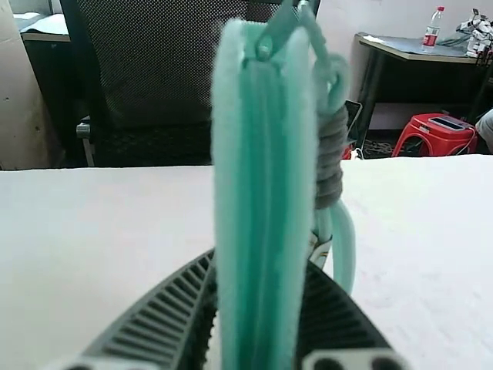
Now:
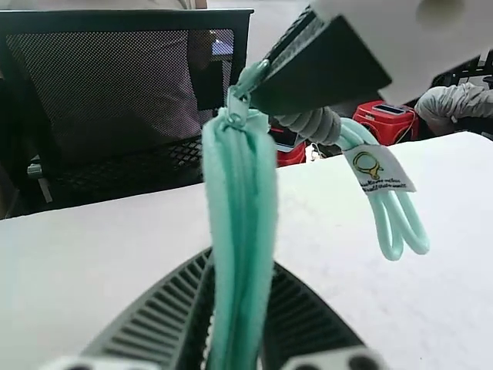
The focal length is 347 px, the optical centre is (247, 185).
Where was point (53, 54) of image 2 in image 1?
[115, 12]
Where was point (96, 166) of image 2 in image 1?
[142, 134]
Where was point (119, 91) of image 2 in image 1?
[175, 60]
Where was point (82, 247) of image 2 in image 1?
[118, 209]
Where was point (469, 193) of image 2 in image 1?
out of view
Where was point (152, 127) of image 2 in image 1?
[202, 102]
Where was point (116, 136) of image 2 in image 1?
[165, 106]
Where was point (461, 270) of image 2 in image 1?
out of view
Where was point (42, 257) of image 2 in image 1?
[78, 212]
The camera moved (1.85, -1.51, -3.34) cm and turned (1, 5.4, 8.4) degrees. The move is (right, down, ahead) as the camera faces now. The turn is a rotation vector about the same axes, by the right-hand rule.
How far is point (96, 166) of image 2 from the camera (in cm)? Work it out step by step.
In image 1: (142, 134)
Lens distortion: small
Corrected for the turn = (142, 134) rotated by (-1, -5.4, -8.4) degrees = (99, 157)
Shift in y = 157 − 166 = -9 px, too small to triangulate
Depth ≈ 71.6 cm
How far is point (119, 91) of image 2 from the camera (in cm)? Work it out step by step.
In image 1: (175, 60)
Lens distortion: small
Corrected for the turn = (175, 60) rotated by (-1, -5.4, -8.4) degrees = (123, 78)
Shift in y = 78 − 91 = -13 px
Pixels from centre = 78 − 185 = -107 px
Depth = (focal length × move down − pixels from centre × move ahead) ÷ shift = (347 × (-1.51) − (-107) × (-3.34)) ÷ (-13) = (-523.97 − 357.38) ÷ (-13) = -881.35 ÷ (-13) = 67.8 cm
